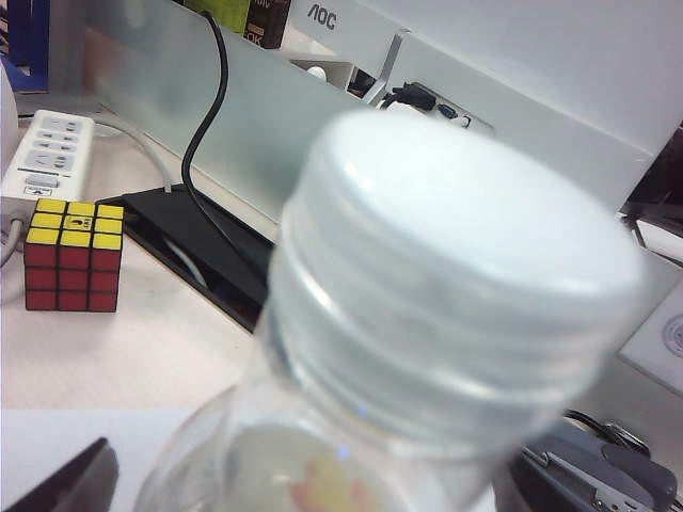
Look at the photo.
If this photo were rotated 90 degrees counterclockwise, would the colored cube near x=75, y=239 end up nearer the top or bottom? bottom
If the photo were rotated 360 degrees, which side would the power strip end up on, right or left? left
